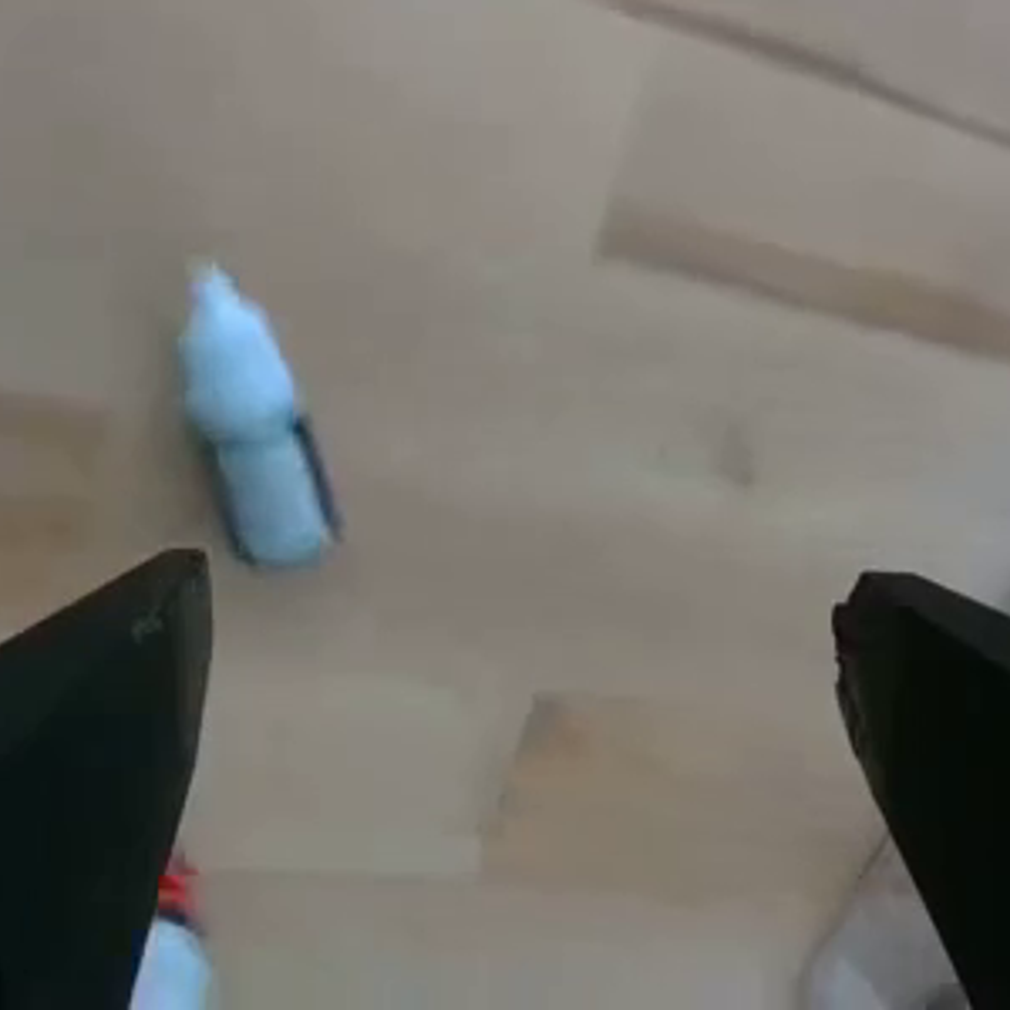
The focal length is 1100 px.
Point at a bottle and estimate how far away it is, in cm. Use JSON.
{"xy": [244, 398], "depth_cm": 17.7}
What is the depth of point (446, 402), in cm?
20.3
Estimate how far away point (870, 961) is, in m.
0.27
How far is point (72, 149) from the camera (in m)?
0.17
